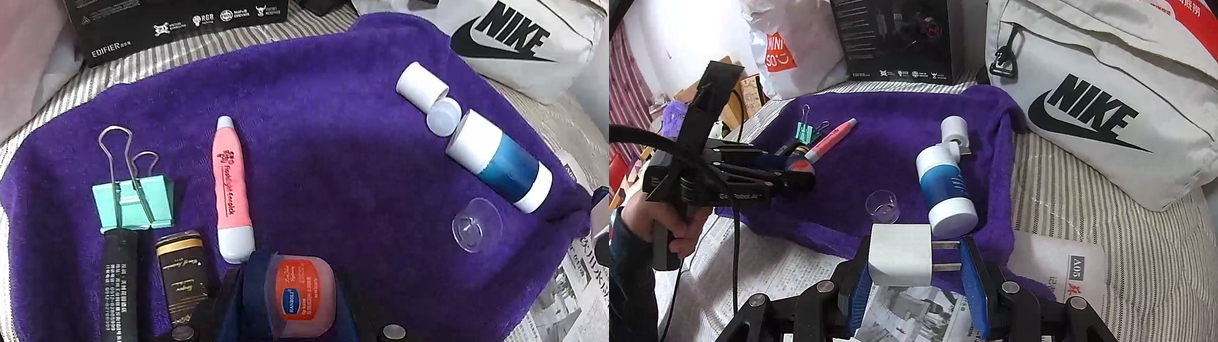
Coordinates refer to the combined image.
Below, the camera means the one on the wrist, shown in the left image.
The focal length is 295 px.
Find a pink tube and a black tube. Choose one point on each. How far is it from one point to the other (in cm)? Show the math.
Pink tube: pixel (231, 191), depth ≈ 14.1 cm
Black tube: pixel (120, 291), depth ≈ 11.3 cm
Gap in the image plane ≈ 6.7 cm
Depth gap = 14.1 - 11.3 = 2.8 cm
Distance = √(gap in the image plane² + depth gap²) = √(6.7² + 2.8²) = 7.3 cm
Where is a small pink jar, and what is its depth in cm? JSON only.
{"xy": [301, 295], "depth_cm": 10.8}
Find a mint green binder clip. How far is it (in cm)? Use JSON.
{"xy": [133, 201], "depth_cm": 13.2}
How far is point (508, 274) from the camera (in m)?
0.14
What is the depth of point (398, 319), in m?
0.13
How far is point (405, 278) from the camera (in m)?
0.14
